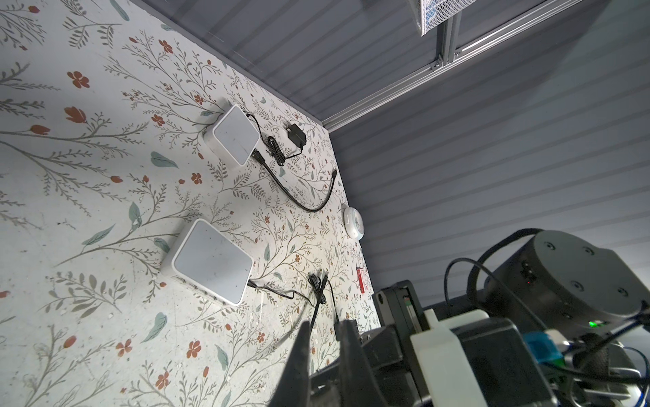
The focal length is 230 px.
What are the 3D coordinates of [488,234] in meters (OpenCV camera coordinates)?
(0.509, 0.090, 0.708)

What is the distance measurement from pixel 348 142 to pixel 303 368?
880 millimetres

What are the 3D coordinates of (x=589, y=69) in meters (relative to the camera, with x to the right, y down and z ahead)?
(0.705, -0.336, 0.607)

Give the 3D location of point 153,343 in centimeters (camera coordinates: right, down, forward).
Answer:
(-17.1, 13.0, 22.6)

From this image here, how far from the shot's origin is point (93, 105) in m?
0.238

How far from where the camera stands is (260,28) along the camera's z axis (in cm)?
45.4

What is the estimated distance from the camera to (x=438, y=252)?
2.527 feet

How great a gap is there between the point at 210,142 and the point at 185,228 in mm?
138

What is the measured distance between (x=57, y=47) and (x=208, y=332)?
319 mm

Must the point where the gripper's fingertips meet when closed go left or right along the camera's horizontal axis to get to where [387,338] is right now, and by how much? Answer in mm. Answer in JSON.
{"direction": "right", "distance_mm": 47}

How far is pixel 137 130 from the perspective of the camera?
270 millimetres

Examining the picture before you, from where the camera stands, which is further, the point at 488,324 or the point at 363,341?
the point at 363,341

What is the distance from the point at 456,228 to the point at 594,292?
2.136ft

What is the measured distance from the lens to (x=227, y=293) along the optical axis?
0.948 feet

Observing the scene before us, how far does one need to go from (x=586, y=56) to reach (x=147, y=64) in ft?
3.291

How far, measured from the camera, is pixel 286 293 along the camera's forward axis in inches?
16.50

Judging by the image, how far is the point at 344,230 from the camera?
2.469 feet

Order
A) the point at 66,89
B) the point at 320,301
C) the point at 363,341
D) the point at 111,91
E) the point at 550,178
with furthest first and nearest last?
the point at 550,178 → the point at 320,301 → the point at 111,91 → the point at 66,89 → the point at 363,341

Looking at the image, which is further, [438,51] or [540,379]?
[438,51]

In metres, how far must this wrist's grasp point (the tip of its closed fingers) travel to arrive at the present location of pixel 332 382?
0.094

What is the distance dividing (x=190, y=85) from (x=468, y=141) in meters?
0.762

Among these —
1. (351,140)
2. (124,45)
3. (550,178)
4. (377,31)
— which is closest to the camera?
(124,45)

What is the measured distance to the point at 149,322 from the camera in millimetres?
228

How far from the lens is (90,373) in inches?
7.28

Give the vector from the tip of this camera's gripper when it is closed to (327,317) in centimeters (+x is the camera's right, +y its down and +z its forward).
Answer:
(0.6, 18.9, 42.0)

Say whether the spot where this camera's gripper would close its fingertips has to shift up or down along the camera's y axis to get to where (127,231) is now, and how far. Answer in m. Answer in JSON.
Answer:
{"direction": "up", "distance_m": 0.025}

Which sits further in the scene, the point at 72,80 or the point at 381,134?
the point at 381,134
